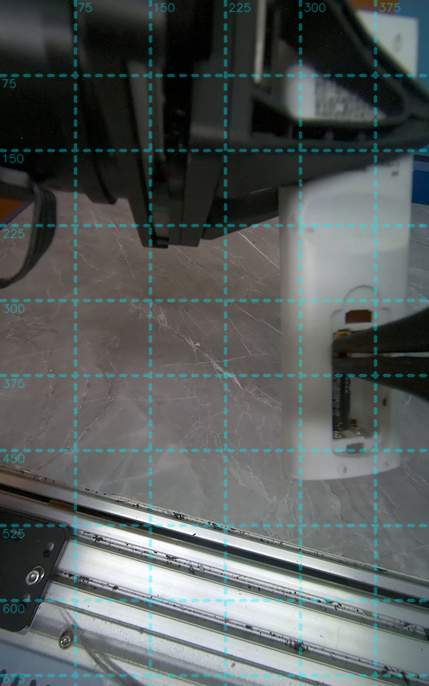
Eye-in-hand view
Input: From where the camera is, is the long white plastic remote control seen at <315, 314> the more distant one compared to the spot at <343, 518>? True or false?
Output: false
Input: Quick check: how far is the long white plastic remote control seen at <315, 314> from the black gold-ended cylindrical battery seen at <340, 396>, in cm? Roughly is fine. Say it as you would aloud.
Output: three centimetres
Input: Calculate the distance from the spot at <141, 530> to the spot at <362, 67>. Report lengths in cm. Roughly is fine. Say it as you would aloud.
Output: thirty-three centimetres
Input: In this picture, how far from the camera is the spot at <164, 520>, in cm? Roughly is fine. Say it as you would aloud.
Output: twenty-four centimetres
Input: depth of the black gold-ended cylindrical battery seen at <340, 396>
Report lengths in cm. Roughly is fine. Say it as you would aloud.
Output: nine centimetres
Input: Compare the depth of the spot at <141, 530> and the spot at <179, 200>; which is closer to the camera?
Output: the spot at <179, 200>
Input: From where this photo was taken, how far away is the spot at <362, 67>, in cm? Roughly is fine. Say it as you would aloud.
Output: eight centimetres
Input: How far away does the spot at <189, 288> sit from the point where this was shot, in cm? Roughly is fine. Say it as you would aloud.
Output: forty centimetres
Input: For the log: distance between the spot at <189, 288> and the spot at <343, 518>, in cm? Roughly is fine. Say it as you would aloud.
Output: thirty-five centimetres
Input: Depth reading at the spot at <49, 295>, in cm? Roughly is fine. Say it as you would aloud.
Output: thirty-eight centimetres
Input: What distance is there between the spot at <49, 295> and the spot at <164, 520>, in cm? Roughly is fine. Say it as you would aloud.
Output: thirty-five centimetres
